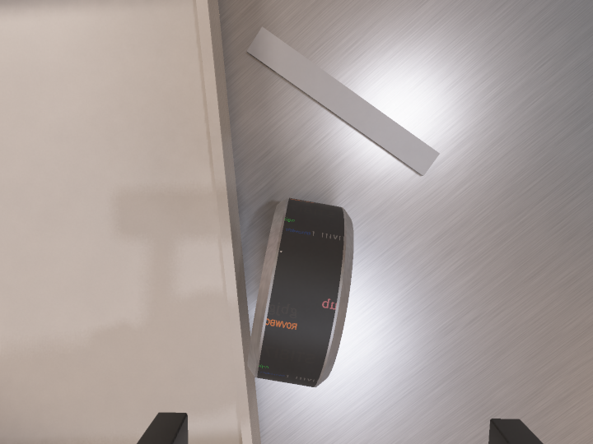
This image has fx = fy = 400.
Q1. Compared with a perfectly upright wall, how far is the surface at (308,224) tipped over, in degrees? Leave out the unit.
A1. 33

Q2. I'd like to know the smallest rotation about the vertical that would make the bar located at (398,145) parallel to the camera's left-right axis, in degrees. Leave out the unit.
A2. 34

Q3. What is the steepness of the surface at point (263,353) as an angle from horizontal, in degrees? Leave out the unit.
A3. 20

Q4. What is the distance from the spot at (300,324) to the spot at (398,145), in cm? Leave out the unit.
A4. 12.0

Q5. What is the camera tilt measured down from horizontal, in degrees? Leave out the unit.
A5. 81

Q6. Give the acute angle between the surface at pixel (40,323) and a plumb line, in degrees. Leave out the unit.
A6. 90

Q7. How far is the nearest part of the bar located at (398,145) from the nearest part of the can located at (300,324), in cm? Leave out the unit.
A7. 4.7

